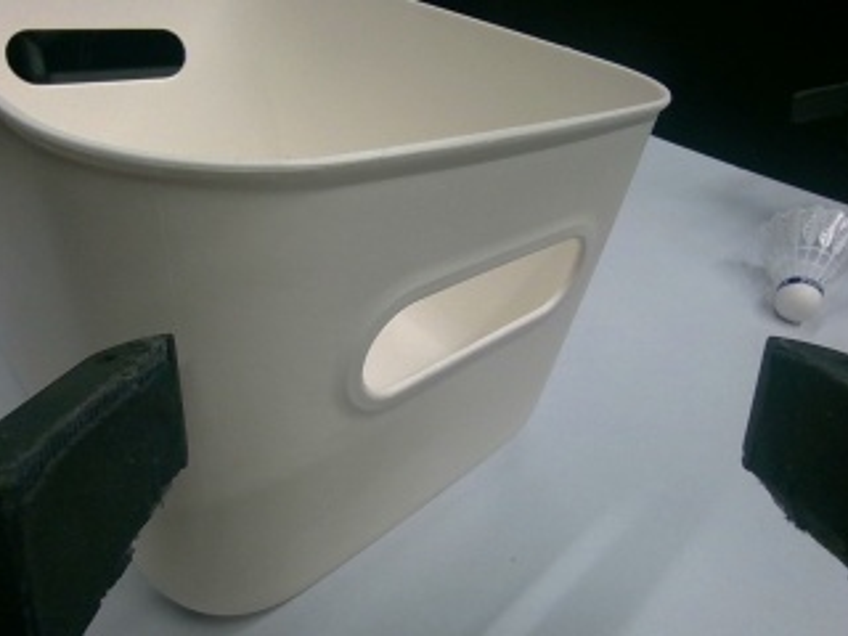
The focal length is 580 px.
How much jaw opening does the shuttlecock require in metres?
0.051 meters
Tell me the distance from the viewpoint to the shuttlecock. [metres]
0.372 meters
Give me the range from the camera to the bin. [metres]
0.097 meters
